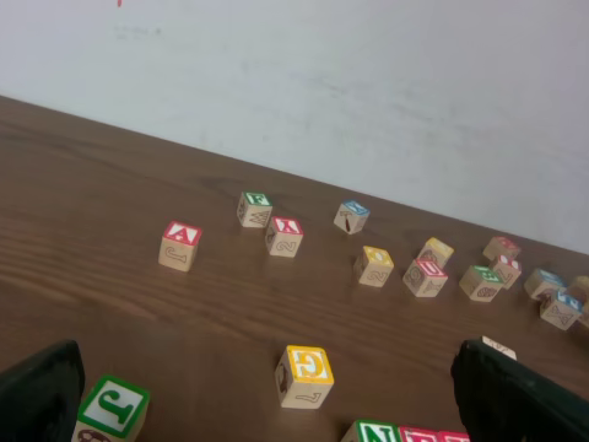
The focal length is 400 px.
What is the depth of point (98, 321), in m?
0.30
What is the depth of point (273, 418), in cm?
27.2
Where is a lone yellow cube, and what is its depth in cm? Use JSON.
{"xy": [307, 376], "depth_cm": 27.1}
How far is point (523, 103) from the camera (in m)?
0.58
